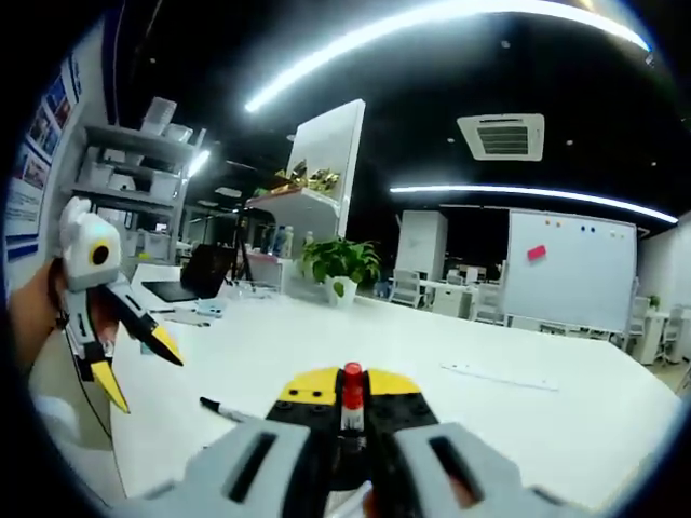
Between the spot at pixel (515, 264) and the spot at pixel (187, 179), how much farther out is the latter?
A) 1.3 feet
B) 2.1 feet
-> B
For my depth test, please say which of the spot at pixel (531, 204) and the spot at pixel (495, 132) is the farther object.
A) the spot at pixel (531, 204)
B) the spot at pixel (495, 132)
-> A
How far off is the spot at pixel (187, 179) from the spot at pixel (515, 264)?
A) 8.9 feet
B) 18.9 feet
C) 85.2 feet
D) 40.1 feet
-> A
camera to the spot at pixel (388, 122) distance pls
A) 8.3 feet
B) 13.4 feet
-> A
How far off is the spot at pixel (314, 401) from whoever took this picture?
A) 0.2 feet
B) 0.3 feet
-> A
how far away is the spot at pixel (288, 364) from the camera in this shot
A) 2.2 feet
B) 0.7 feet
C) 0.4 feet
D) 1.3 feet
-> D
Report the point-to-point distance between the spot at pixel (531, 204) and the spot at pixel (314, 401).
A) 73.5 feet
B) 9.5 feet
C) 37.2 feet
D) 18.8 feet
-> D
